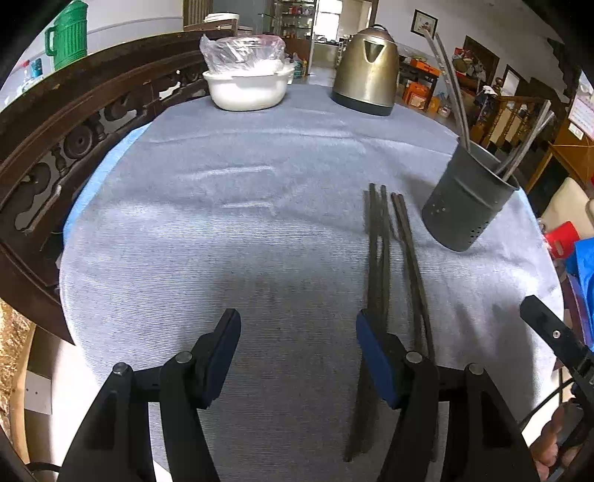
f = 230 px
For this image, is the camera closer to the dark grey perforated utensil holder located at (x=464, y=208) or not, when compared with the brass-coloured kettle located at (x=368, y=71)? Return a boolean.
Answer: true
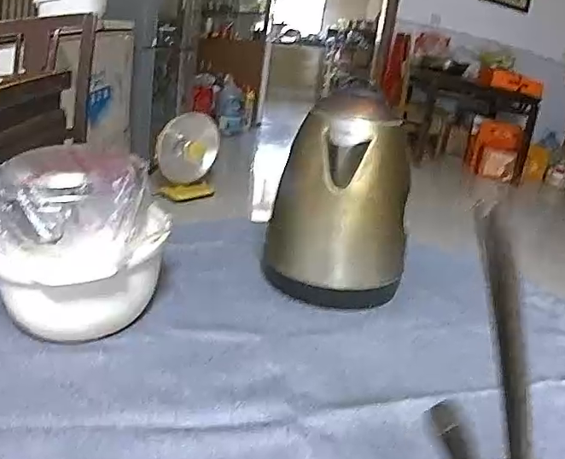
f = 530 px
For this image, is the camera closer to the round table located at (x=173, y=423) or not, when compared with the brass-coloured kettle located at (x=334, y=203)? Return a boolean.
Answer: true
